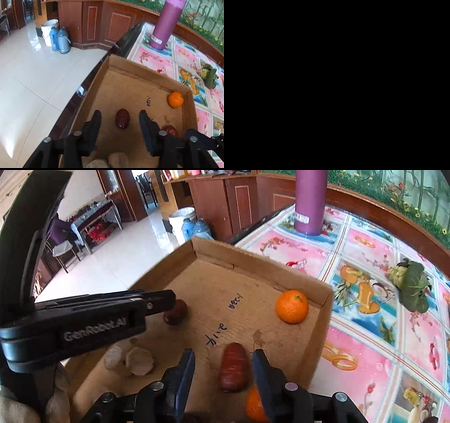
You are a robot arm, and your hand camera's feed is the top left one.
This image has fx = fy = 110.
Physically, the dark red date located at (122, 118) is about thirty-one millimetres in length.
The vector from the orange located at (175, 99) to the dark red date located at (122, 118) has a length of one hundred eighteen millimetres.
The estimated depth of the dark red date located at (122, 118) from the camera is one hundred fifty millimetres.
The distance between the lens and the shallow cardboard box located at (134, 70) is two hundred thirteen millimetres.
